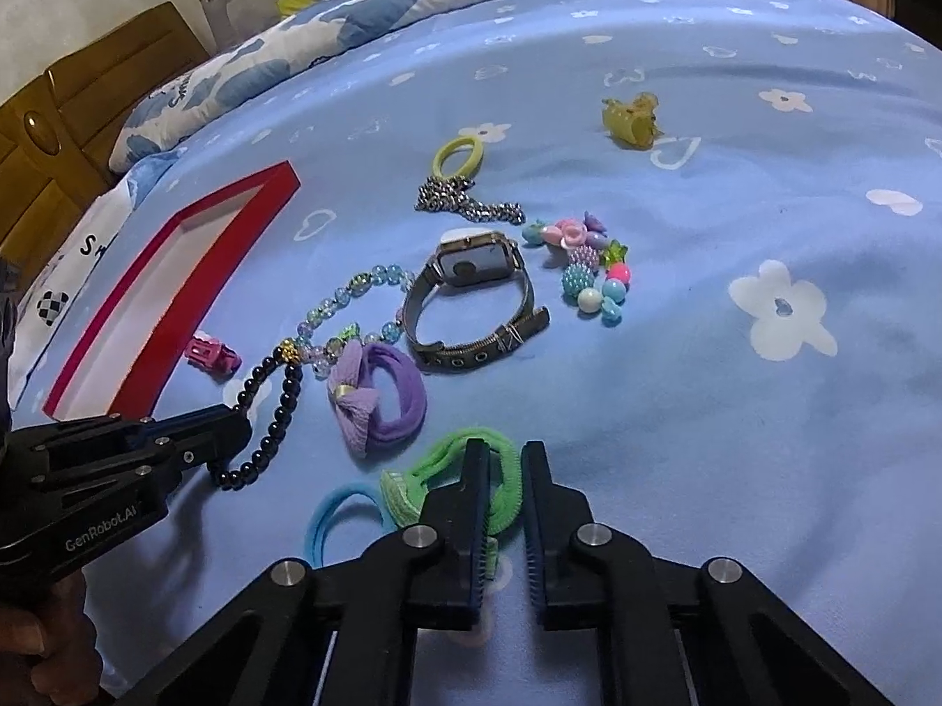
Between the pink clip and the blue bedsheet at (818, 390), which is at greater depth?
[A] the pink clip
[B] the blue bedsheet
A
From this vantage point, how far off is the watch?
[A] 0.190 metres
[B] 0.369 metres
A
Would the purple scrunchie make it through a 0.06 metres-wide passage?
[A] No
[B] Yes
B
